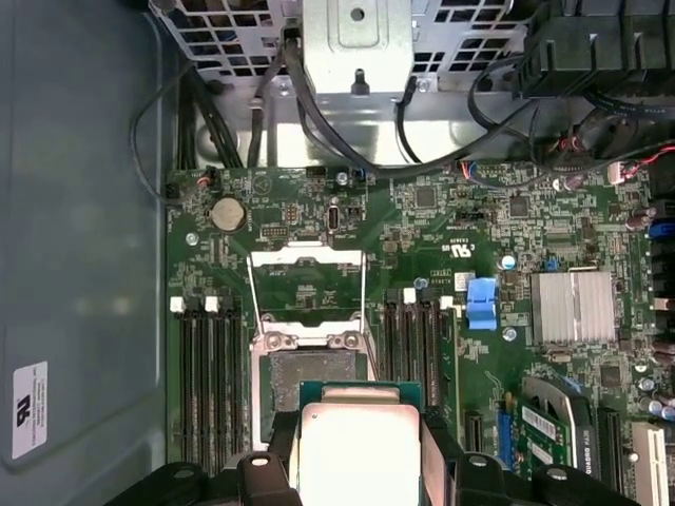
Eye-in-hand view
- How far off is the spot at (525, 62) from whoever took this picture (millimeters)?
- 205 mm.
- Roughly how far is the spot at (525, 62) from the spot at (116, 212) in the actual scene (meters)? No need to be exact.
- 0.21 m.
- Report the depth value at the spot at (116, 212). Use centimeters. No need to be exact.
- 20 cm.
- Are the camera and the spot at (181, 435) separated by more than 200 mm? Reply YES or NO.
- YES.
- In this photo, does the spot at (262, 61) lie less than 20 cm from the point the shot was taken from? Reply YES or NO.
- NO.
